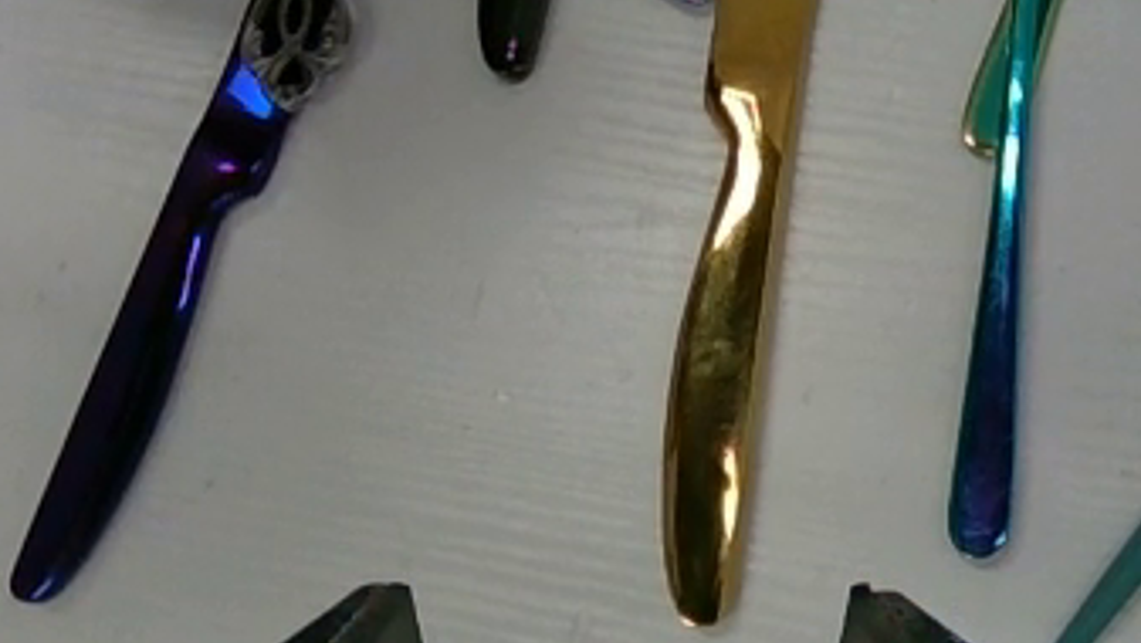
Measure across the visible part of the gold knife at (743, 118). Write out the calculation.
Physical size ≈ 1.7 cm
Edges: (713, 114), (797, 127)
Size in pixels = √((797 − 713)² + (127 − 114)²) = 85 px
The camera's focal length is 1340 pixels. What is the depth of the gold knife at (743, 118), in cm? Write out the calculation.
Distance = focal length × physical size / size in pixels = 1340 × 1.7 / 85 = 26.8 cm
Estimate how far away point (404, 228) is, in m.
0.278
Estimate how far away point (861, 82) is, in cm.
25.9
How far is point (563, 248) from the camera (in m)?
0.270
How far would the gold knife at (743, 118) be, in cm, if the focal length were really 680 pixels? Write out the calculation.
Distance = focal length × physical size / size in pixels = 680 × 1.7 / 85 = 13.6 cm
